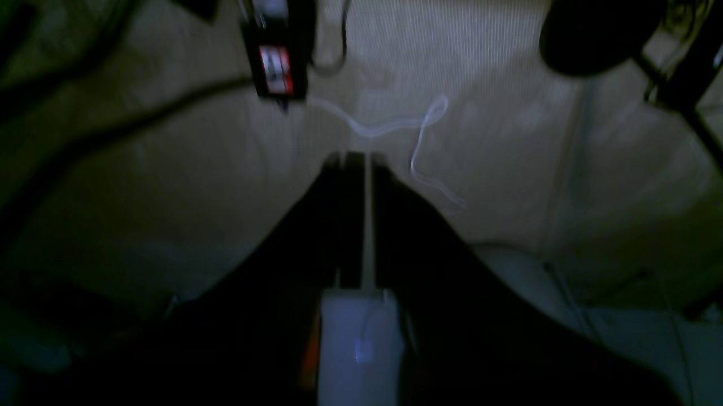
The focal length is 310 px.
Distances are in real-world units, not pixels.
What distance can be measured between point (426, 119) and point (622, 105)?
0.975 feet

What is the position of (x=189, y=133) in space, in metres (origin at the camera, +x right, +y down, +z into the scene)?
(-0.277, -0.112, 0.494)

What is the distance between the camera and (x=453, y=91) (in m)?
0.45

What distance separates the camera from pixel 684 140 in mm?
513

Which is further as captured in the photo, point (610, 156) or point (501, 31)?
point (610, 156)

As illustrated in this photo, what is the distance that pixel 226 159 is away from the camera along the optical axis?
1.743 ft

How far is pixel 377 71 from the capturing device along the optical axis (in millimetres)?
427

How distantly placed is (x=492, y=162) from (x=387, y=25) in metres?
0.29

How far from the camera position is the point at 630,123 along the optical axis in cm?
49.0

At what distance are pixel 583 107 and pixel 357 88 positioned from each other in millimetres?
347

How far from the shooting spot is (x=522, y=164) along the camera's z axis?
0.55m

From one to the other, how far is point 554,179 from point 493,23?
1.054 feet

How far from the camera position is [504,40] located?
400mm

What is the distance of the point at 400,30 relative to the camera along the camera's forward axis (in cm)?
39.0

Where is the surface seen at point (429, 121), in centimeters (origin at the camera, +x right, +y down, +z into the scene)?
(10.4, -12.8, 48.3)

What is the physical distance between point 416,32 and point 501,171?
29.2 cm

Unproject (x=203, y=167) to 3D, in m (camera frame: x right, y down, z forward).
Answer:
(-0.279, -0.064, 0.543)

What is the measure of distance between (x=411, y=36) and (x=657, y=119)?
16.64 inches

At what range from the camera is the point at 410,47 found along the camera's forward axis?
40.4 cm
